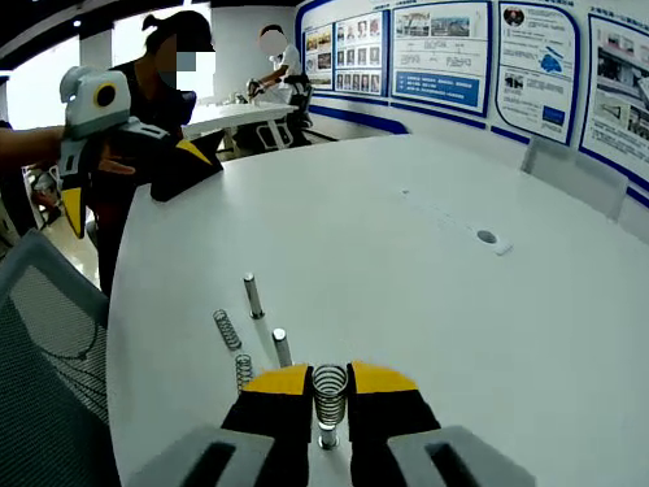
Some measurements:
pixel (x=396, y=116) camera depth (m): 2.68
pixel (x=347, y=188) distance from lens (m): 0.59
pixel (x=288, y=17) depth estimate (m): 3.54
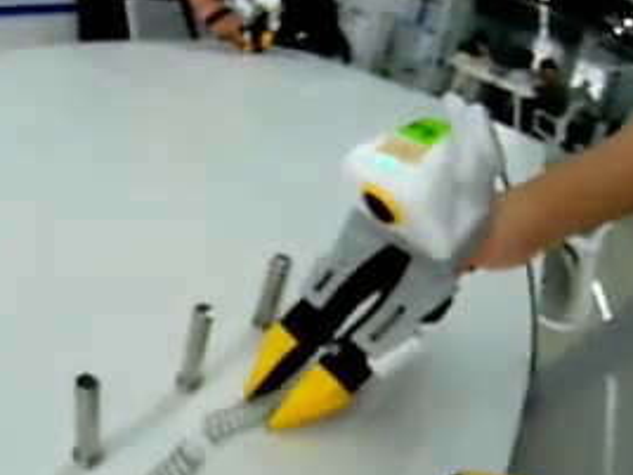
pixel (x=511, y=88) camera depth (m): 4.31
pixel (x=357, y=53) distance from lens (m): 2.54
pixel (x=206, y=419) depth estimate (m): 0.26
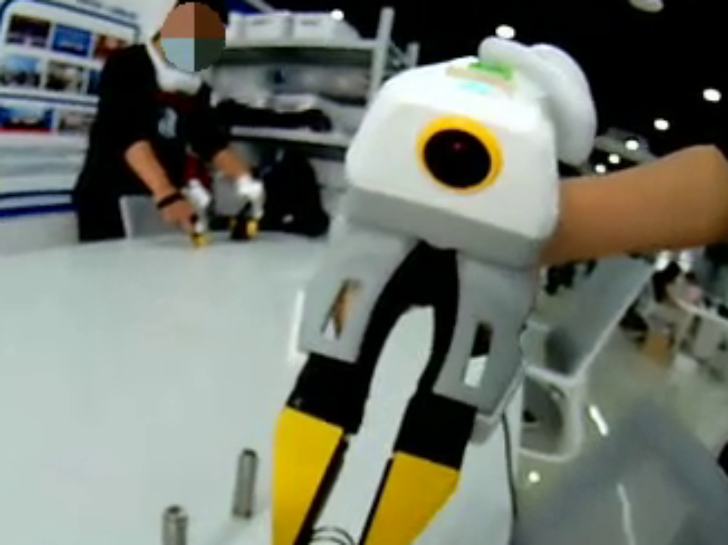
pixel (x=309, y=528) camera depth (m): 0.12
pixel (x=382, y=517) distance from lens (m): 0.12
pixel (x=412, y=345) depth estimate (m): 0.83
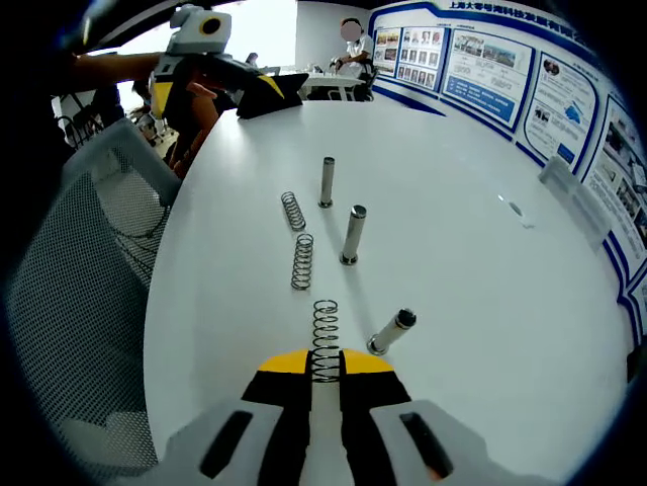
pixel (x=326, y=182) camera depth (m): 0.22
pixel (x=432, y=308) distance from lens (m): 0.17
pixel (x=177, y=211) depth estimate (m): 0.23
